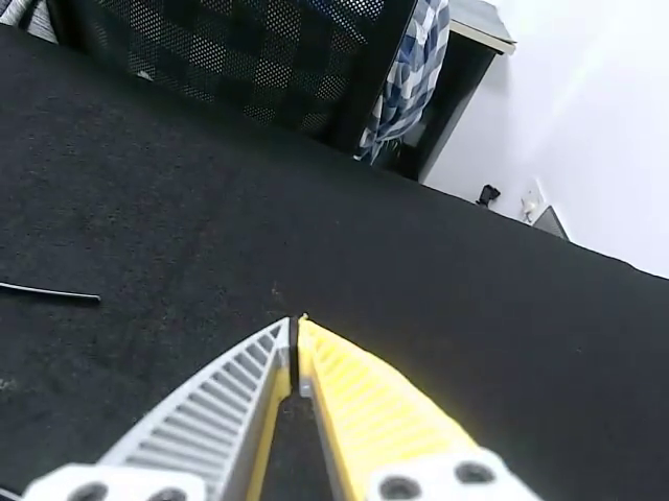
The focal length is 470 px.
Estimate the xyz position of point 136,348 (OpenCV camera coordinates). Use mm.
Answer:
(-89, 50, 229)

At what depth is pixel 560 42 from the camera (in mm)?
1448

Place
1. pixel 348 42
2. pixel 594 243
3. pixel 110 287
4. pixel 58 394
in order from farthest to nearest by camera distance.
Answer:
pixel 594 243 → pixel 348 42 → pixel 110 287 → pixel 58 394

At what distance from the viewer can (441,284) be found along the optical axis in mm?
349

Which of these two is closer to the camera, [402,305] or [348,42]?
[402,305]

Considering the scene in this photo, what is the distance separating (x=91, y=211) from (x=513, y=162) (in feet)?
4.910

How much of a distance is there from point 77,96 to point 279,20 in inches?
9.82

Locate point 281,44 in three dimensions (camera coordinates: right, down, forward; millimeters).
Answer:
(-46, -227, 539)

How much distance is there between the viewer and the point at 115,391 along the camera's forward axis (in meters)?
0.210

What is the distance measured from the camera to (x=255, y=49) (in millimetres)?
545

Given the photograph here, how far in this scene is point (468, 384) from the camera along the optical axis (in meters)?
0.286

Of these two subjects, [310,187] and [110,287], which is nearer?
[110,287]

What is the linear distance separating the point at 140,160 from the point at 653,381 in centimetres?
40.8

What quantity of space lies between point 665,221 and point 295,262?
0.921 meters

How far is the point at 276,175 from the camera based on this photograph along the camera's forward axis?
0.378 m

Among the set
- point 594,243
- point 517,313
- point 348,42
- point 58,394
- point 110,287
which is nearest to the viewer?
point 58,394

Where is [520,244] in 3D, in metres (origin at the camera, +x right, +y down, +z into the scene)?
(0.180, 0.000, 0.434)

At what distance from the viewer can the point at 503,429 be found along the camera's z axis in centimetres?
27.0

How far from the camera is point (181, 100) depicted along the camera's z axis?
41.3 cm

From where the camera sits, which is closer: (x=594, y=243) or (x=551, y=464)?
(x=551, y=464)

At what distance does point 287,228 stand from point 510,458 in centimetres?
19.5

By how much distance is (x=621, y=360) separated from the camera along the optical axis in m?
0.359

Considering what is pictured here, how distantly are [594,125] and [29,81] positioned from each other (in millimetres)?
1305
